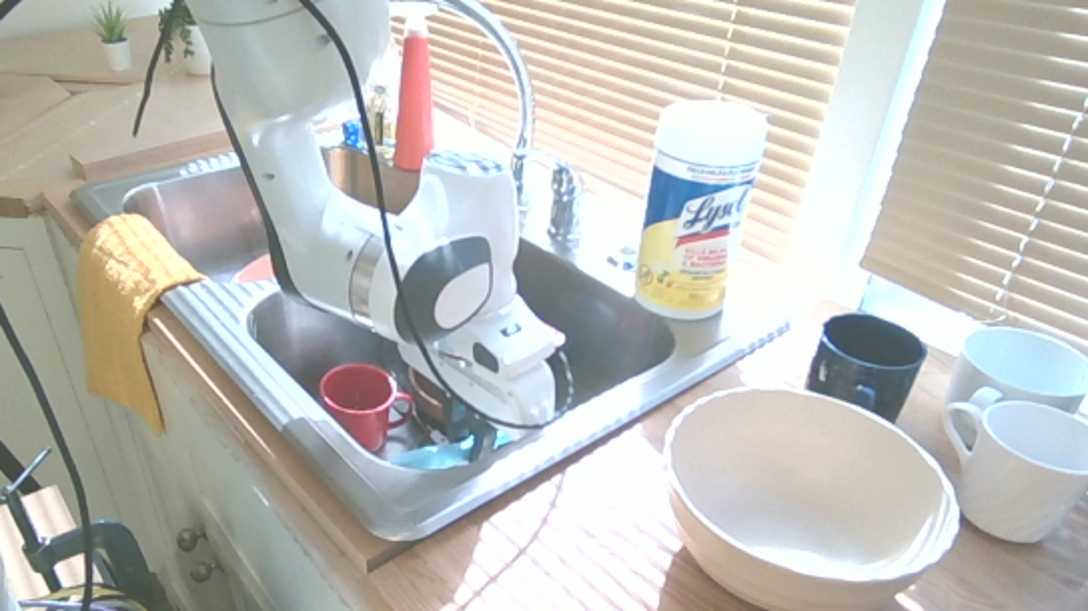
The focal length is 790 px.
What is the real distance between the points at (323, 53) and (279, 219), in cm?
20.7
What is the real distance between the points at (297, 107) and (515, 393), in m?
0.328
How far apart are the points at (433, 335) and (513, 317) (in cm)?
12.2
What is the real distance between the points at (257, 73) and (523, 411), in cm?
37.5
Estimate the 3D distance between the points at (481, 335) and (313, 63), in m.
0.314
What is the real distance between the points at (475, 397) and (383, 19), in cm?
39.2
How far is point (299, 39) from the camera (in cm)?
42.4
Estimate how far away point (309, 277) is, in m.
0.642
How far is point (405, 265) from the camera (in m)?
0.591
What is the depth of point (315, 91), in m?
0.452
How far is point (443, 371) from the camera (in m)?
0.795
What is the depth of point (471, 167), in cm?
63.1
